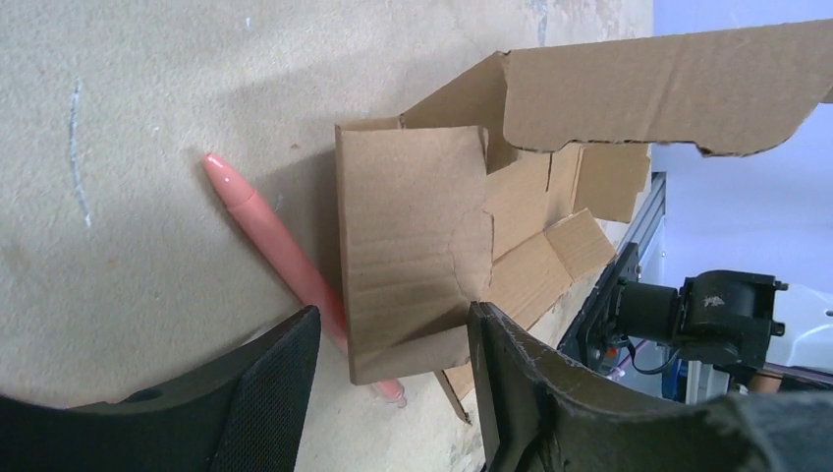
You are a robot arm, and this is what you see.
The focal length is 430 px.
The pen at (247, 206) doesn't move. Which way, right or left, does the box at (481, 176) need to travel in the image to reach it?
left

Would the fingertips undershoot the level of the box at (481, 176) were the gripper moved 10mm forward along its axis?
yes

